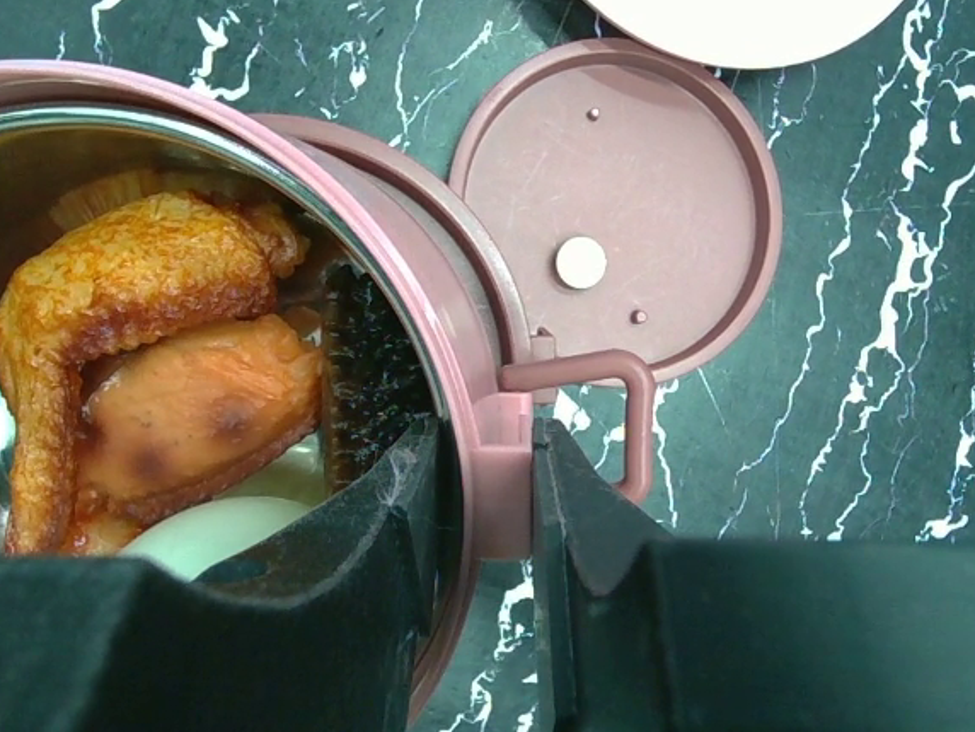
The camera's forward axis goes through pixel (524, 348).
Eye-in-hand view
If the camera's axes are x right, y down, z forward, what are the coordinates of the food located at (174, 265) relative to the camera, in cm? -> -7.3, -1.7, 15.3
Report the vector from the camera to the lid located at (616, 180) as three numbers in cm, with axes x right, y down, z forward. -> 3.9, -7.2, 31.7
